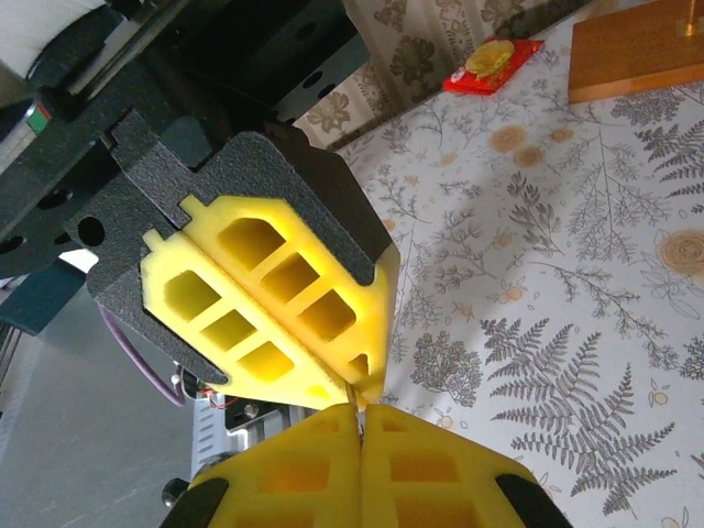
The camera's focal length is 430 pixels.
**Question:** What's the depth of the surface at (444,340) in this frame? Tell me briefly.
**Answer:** Looks like 0.37 m.

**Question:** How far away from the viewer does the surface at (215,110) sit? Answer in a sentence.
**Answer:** That's 0.08 m.

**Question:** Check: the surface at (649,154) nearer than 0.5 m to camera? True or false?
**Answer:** True

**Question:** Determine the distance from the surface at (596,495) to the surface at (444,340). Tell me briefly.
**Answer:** About 0.15 m.

